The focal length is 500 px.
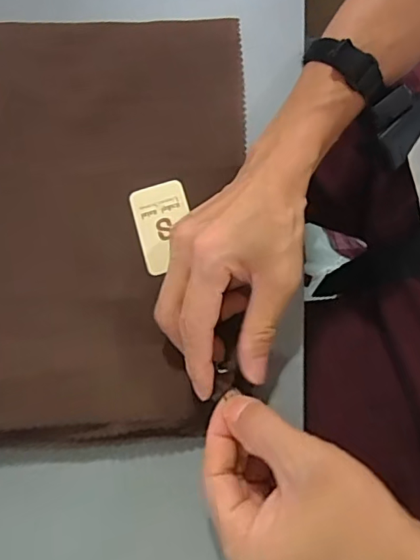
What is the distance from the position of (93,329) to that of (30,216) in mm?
96

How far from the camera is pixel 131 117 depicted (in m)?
0.390

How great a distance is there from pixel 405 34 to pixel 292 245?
0.562 feet

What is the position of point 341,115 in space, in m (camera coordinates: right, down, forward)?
(0.092, -0.114, 0.324)

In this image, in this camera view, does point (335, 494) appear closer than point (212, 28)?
Yes

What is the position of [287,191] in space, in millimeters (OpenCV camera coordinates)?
(52, -61, 324)

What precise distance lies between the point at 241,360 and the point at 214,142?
16.0 centimetres

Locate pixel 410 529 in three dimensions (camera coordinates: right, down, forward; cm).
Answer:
(9.8, 11.1, 28.3)

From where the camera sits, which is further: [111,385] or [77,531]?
[77,531]

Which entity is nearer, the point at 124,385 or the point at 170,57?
the point at 124,385

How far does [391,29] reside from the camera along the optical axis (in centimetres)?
30.8

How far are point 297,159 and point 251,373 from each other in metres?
0.136

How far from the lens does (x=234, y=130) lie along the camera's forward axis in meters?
0.380

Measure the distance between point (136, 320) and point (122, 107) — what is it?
0.166 metres

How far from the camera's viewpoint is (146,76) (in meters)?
0.390

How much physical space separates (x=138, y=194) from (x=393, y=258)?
21.9 centimetres

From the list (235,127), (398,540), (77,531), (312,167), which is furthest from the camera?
(77,531)

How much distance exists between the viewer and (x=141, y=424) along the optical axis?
35.1 centimetres

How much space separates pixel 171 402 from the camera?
0.353 meters

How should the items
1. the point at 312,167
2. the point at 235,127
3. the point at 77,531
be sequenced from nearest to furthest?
the point at 312,167
the point at 235,127
the point at 77,531

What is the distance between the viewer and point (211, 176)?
0.380 meters

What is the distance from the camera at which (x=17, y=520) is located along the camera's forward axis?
41.6 centimetres

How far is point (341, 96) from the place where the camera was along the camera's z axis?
12.48 inches
